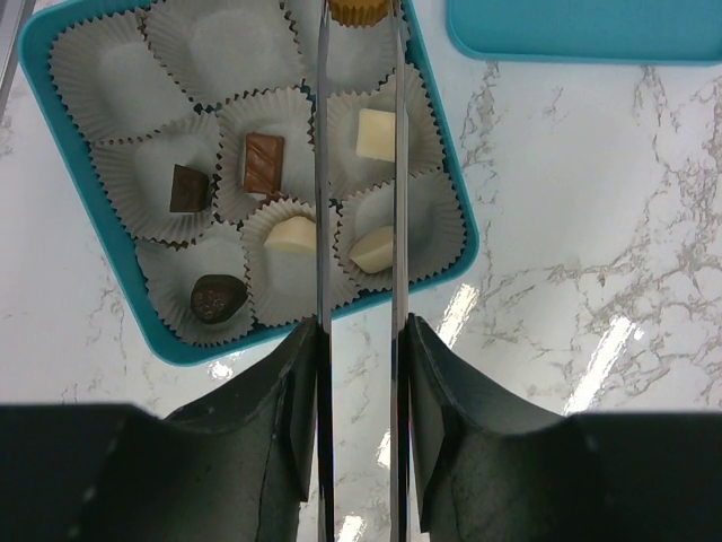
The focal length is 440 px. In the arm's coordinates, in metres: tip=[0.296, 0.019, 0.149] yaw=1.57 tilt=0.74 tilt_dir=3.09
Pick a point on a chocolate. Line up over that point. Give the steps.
Chocolate: pixel (219, 296)
Going straight down, the gripper lands at: (356, 279)
Offset right in the picture ≈ -0.083 m
Offset up in the picture ≈ -0.011 m
Picture right, in the arm's axes = (cos(yaw), sin(yaw)) = (cos(1.57), sin(1.57)) = (0.001, 1.000)
Picture up, in the arm's axes = (-sin(yaw), cos(yaw)) = (-1.000, 0.001)
Move = offset right · picture right + offset up · picture up = -0.083 · (0.001, 1.000) + (-0.011) · (-1.000, 0.001) = (0.011, -0.083) m
New position = tip + move = (0.296, 0.019) + (0.011, -0.083) = (0.307, -0.064) m
Length of the move = √(0.011² + (-0.083)²) = 0.084 m
Lined up to begin with (within 0.02 m)? 0.084 ≥ 0.02, so no
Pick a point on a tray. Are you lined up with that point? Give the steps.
Tray: pixel (51, 22)
Going straight down, the gripper lands at: (356, 279)
Offset right in the picture ≈ -0.148 m
Offset up in the picture ≈ 0.131 m
Picture right, in the arm's axes = (cos(yaw), sin(yaw)) = (cos(1.57), sin(1.57)) = (0.001, 1.000)
Picture up, in the arm's axes = (-sin(yaw), cos(yaw)) = (-1.000, 0.001)
Move = offset right · picture right + offset up · picture up = -0.148 · (0.001, 1.000) + 0.131 · (-1.000, 0.001) = (-0.131, -0.148) m
New position = tip + move = (0.296, 0.019) + (-0.131, -0.148) = (0.165, -0.129) m
Length of the move = √((-0.131)² + (-0.148)²) = 0.198 m
Lined up (within 0.02 m)? 0.198 ≥ 0.02, so no
